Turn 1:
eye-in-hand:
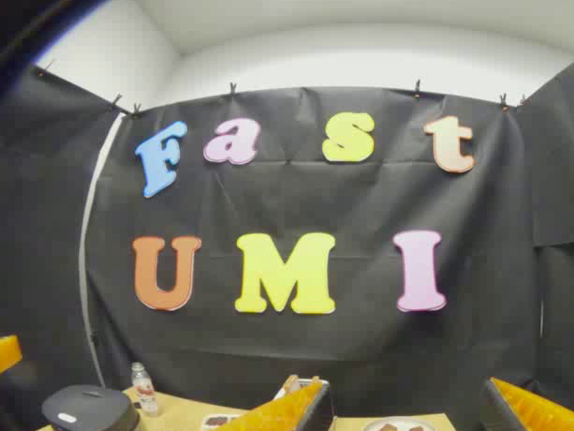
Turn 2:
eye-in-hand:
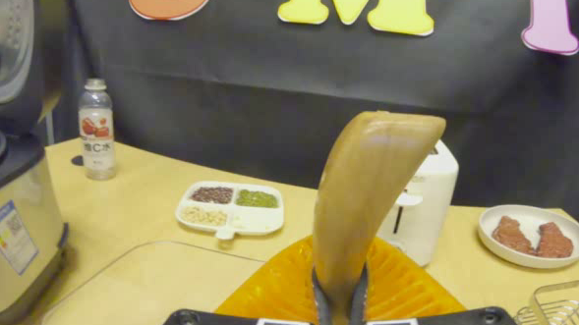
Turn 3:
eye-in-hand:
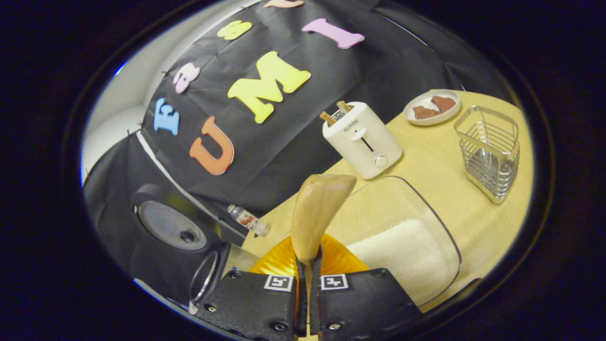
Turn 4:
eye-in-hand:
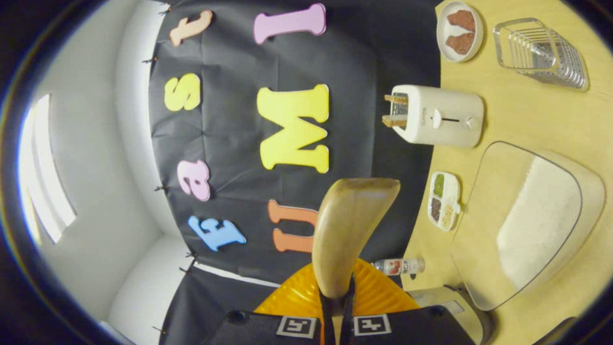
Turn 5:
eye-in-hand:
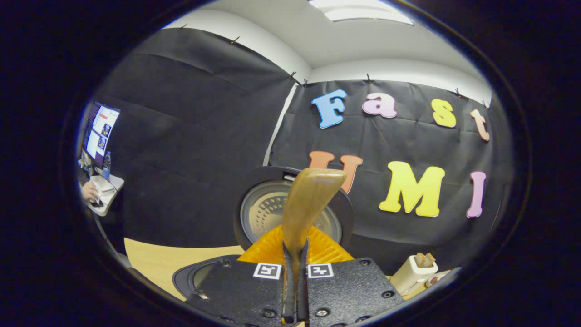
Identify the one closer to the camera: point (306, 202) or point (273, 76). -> point (306, 202)
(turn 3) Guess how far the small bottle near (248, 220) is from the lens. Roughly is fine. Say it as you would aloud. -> fifty-three centimetres
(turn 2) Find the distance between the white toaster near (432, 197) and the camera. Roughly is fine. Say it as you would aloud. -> thirty-two centimetres
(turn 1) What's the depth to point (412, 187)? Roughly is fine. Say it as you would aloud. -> one hundred five centimetres
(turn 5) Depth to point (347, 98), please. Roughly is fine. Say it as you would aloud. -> eighty-eight centimetres
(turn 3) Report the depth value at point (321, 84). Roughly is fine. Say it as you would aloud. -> fifty-five centimetres
